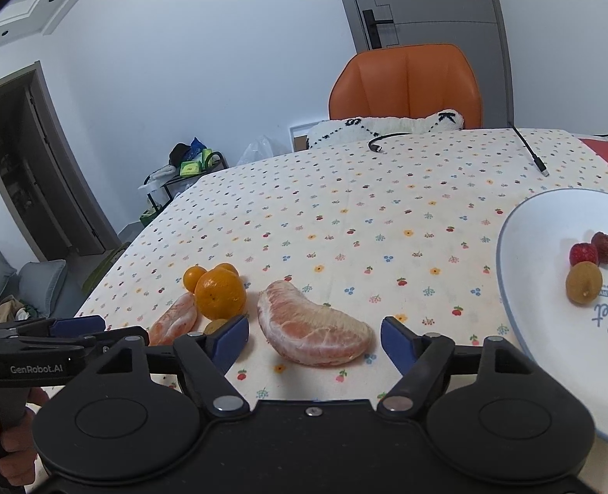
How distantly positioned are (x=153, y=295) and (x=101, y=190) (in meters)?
2.72

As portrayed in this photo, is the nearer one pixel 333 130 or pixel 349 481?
pixel 349 481

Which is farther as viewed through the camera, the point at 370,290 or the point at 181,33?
the point at 181,33

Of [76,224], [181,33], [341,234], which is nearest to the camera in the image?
[341,234]

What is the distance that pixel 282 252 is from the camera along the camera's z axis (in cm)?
26.6

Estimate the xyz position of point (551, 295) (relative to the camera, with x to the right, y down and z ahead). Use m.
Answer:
(0.159, 0.031, 0.134)

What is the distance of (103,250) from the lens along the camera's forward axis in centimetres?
247.2

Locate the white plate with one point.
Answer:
(507, 267)

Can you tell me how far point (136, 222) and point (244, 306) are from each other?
2.77 metres

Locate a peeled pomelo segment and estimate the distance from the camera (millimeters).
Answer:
(311,331), 161 millimeters

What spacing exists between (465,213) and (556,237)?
0.09 meters

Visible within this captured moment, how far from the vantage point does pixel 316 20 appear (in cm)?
123.5

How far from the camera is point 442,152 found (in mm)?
350

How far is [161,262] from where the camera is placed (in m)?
0.32

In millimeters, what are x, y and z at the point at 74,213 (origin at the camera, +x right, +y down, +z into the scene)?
(-2323, -347, 2227)

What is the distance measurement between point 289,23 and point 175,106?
947mm

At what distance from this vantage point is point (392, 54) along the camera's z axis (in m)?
0.73

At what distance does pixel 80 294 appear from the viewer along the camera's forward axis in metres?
1.25

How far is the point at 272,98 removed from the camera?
1577 mm
